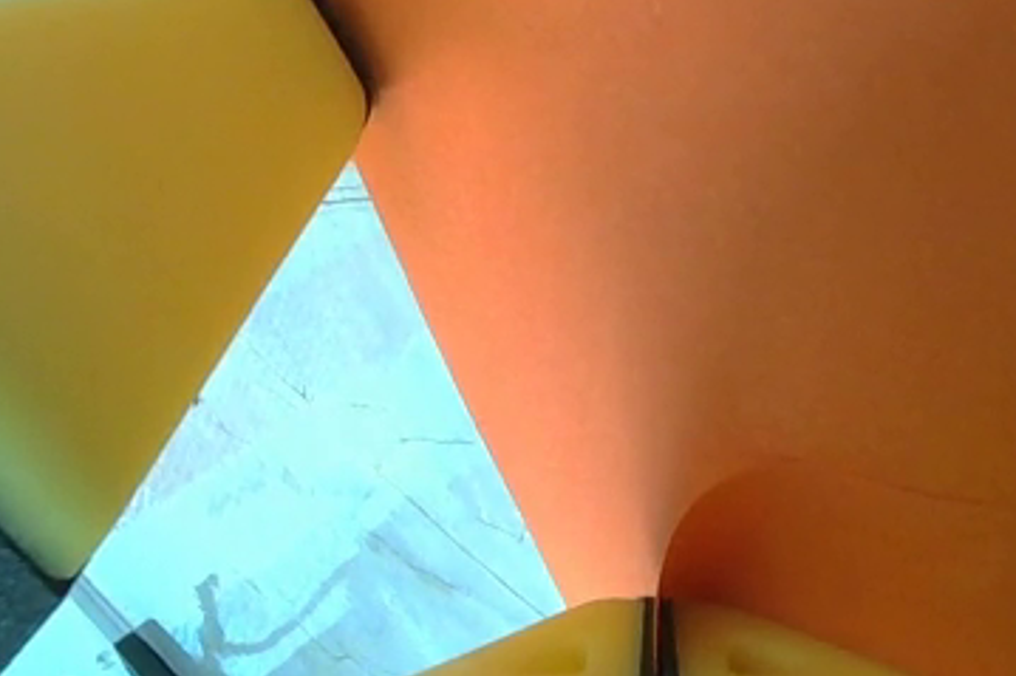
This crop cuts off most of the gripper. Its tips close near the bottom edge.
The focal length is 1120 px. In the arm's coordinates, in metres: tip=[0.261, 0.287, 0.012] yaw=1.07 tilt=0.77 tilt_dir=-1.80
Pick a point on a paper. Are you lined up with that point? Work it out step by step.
Paper: at (941, 63)
Spot straight below the gripper: (686, 632)
Offset right in the picture ≈ 0.016 m
Offset up in the picture ≈ 0.060 m
Picture right, in the arm's axes = (cos(yaw), sin(yaw)) = (cos(1.07), sin(1.07)) = (0.480, 0.877)
Picture up, in the arm's axes = (-sin(yaw), cos(yaw)) = (-0.877, 0.480)
Move = offset right * picture right + offset up * picture up = 0.016 * (0.480, 0.877) + 0.060 * (-0.877, 0.480) = (-0.045, 0.043) m
Goal = tip + move = (0.261, 0.287) + (-0.045, 0.043) = (0.216, 0.330) m
Length of the move = sqrt((-0.045)^2 + 0.043^2) = 0.062 m
Lined up (within 0.02 m)? 0.062 >= 0.02, so no
